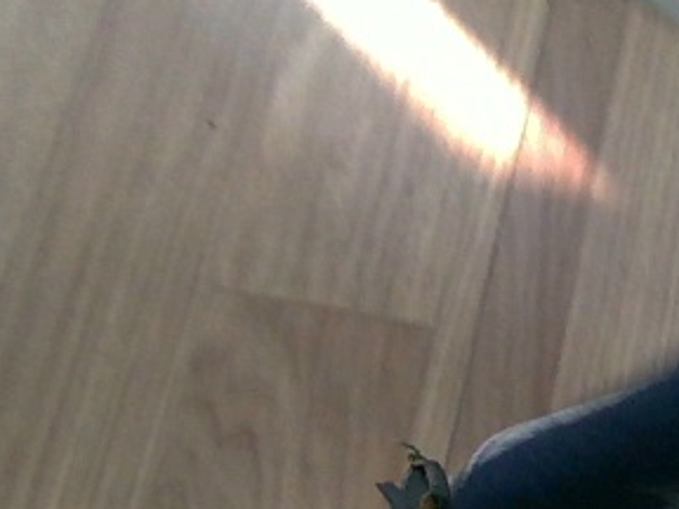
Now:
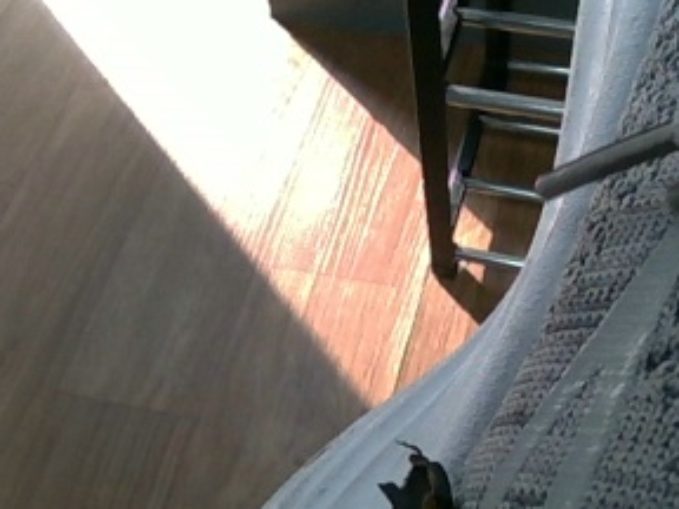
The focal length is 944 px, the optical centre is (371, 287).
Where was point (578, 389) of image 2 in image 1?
moved
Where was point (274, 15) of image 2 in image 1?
out of view
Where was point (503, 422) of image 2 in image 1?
moved
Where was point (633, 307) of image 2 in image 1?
moved
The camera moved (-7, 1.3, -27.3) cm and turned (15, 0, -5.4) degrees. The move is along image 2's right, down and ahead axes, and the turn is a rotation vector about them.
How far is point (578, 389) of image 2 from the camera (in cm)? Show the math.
Match in image 1: it moved, so can't triangulate
Depth ~ 8.8 cm
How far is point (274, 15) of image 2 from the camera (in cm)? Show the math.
Match in image 1: out of view, so can't triangulate
Depth ~ 85.2 cm
